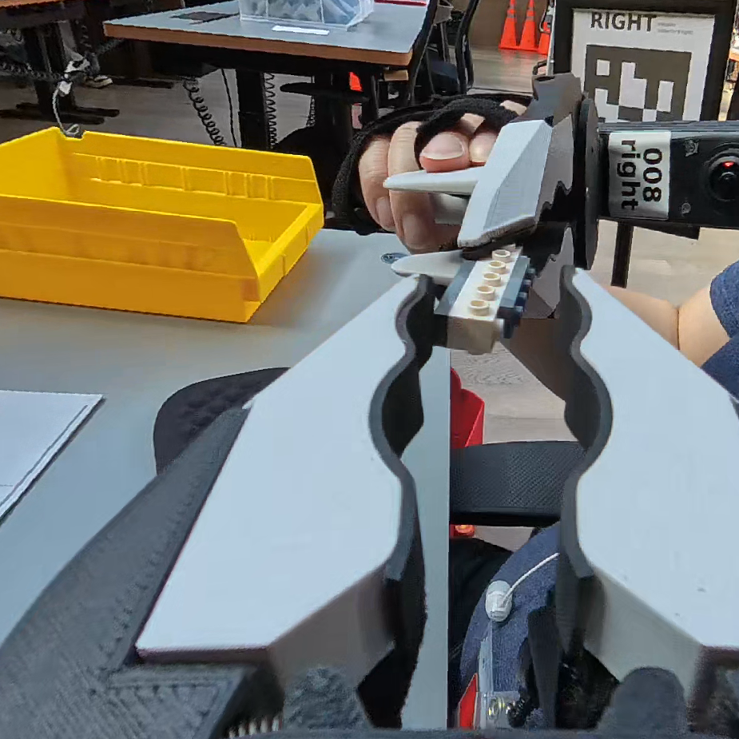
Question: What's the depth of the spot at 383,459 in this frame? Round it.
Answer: 9 centimetres.

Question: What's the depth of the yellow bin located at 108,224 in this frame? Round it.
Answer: 58 centimetres.

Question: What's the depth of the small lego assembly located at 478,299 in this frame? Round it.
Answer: 14 centimetres.

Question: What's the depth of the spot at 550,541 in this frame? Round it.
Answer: 32 centimetres.

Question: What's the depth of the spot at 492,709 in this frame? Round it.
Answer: 26 centimetres.

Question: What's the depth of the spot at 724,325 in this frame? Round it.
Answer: 37 centimetres.

